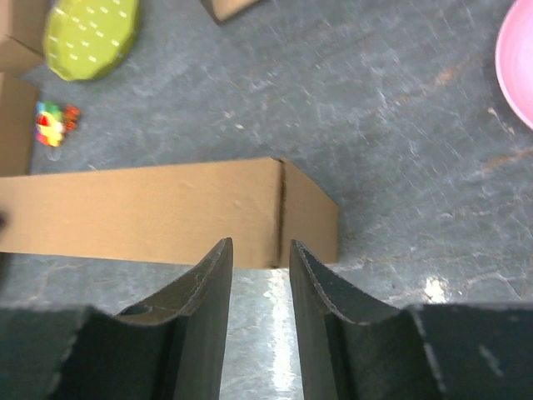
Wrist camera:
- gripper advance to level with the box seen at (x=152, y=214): 0.045 m
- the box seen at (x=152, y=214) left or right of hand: Left
